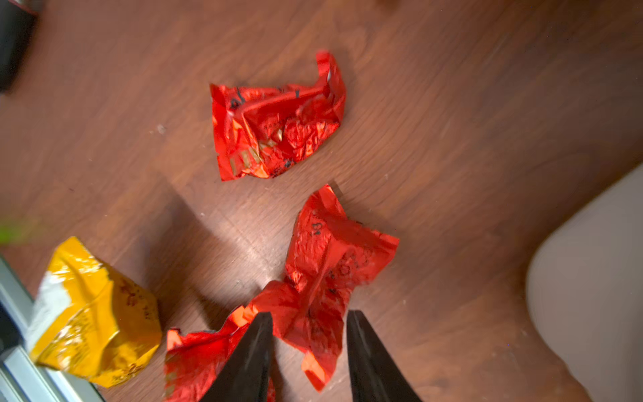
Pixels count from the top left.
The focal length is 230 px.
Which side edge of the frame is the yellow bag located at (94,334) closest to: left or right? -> left
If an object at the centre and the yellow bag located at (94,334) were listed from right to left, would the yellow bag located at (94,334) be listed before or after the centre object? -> after
